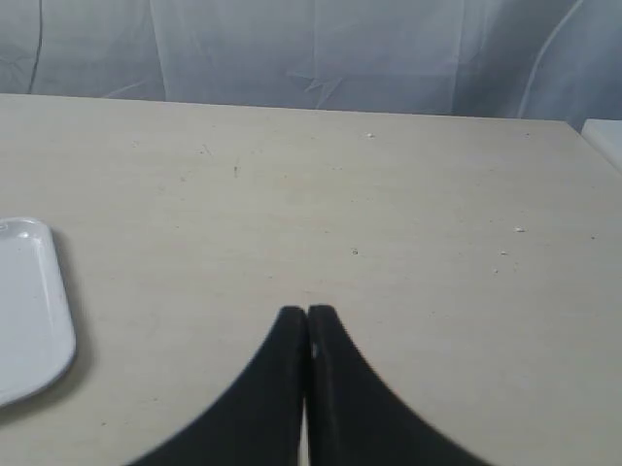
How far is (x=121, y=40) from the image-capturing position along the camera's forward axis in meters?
0.73

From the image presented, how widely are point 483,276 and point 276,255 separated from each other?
6.69 inches

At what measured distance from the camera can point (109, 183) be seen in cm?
48.8

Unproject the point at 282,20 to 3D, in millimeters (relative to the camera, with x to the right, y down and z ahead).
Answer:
(-40, -280, 698)

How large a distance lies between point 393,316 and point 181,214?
21.9cm

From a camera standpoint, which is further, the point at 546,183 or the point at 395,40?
the point at 395,40

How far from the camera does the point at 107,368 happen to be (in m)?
0.31

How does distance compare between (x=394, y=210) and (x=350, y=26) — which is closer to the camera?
(x=394, y=210)

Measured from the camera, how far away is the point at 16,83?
30.85 inches

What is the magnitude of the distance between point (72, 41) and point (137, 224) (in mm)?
458

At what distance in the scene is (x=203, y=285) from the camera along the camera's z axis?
37.1cm

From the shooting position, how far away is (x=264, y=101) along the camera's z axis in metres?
0.77

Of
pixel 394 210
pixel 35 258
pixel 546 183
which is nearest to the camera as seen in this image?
pixel 35 258

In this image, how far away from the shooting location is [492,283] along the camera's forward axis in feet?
1.25

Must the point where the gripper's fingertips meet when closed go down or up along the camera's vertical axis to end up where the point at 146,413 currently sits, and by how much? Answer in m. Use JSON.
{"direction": "down", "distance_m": 0.085}

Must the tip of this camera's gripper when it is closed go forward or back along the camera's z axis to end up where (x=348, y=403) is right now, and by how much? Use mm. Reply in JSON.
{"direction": "back", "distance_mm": 45}

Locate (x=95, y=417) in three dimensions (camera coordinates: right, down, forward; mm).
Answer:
(-124, 118, 279)

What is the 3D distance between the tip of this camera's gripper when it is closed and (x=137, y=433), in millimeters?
202

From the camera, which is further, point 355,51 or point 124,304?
point 355,51

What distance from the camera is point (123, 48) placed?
737 millimetres

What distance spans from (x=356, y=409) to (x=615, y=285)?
0.39 m

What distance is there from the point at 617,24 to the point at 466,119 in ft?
0.82

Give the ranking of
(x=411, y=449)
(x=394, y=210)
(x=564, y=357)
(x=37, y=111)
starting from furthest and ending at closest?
(x=37, y=111) > (x=394, y=210) > (x=564, y=357) > (x=411, y=449)

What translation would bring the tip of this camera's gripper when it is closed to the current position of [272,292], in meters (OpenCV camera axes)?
(-0.028, 0.029, 0.247)

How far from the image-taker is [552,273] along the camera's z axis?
39.5 centimetres

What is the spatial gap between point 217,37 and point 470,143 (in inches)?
15.72

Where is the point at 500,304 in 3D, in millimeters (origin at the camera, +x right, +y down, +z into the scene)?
(144, 69, 364)
